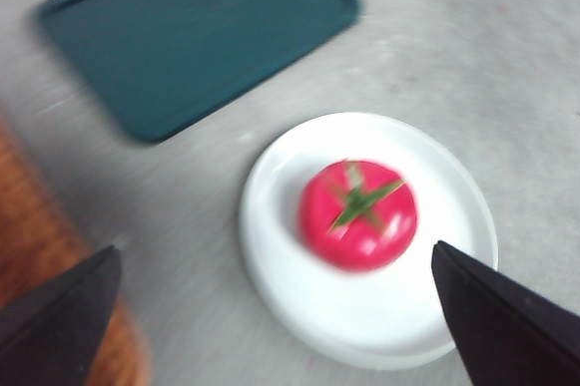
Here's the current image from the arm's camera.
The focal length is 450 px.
Query: Estimate how much forward motion is left before the fingertips draw even with the tomato near column 357, row 211.
Result: 0.151 meters
Query: From the fingertips, how far forward (along the gripper axis) is the plate near column 377, row 320?
Result: 0.146 meters
Query: Tell me the horizontal and vertical moves to align the end effector with the plate near column 377, row 320.
Result: right by 0.068 meters / down by 0.151 meters
Query: Is the tomato near column 357, row 211 on the left or right of the gripper as seen in the photo?
Result: right
